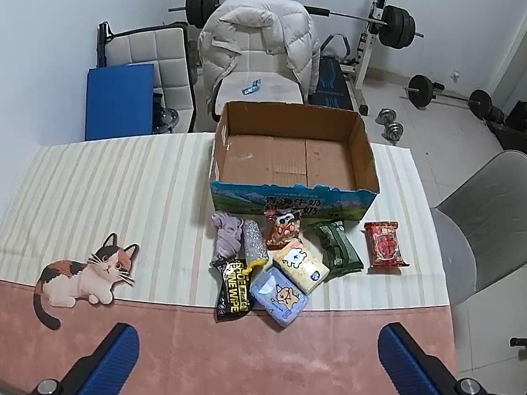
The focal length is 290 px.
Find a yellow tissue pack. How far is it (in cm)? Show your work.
Pixel: (301, 264)
Opposite edges: (282, 248), (319, 283)
Size in pixels = √((319 - 282)² + (283 - 248)²) = 51 px
Real size ≈ 9.1 cm
Depth = focal length × real size / size in pixels = 290 × 9.1 / 51 = 51.7 cm
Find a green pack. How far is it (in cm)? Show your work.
Pixel: (336, 245)
Opposite edges: (328, 222), (345, 274)
Size in pixels = √((345 - 328)² + (274 - 222)²) = 55 px
Real size ≈ 10.6 cm
Depth = focal length × real size / size in pixels = 290 × 10.6 / 55 = 55.9 cm
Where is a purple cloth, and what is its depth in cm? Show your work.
Pixel: (226, 237)
Opposite edges: (226, 260), (227, 212)
Size in pixels = √((227 - 226)² + (260 - 212)²) = 48 px
Real size ≈ 9.2 cm
Depth = focal length × real size / size in pixels = 290 × 9.2 / 48 = 55.6 cm
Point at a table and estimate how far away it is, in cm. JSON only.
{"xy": [209, 372], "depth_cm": 45.8}
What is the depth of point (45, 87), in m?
0.64
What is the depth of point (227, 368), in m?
0.46
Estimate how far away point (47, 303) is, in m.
0.49
